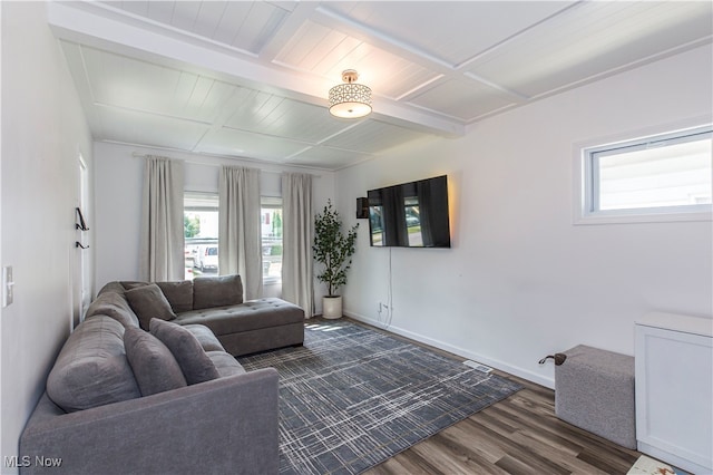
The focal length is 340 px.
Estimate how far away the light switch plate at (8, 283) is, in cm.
108.0
